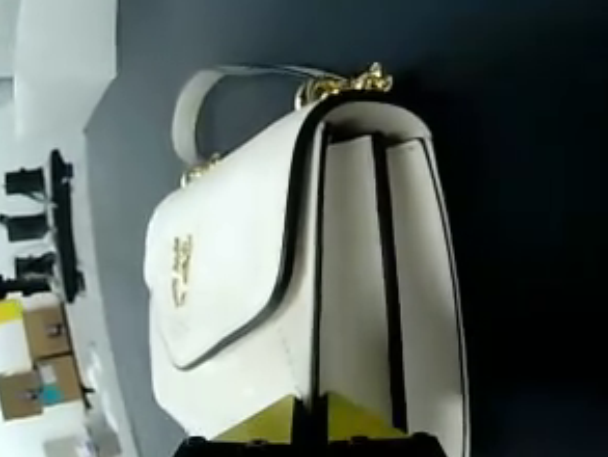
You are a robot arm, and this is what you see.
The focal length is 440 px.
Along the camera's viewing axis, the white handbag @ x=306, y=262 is 12.5 cm out.
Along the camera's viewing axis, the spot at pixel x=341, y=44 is 18.4 cm out.
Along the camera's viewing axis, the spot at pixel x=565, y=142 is 11.1 cm out.
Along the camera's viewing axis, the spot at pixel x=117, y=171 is 55.2 cm out.
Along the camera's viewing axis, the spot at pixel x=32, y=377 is 225.5 cm out.
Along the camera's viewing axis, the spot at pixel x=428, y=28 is 14.6 cm out.
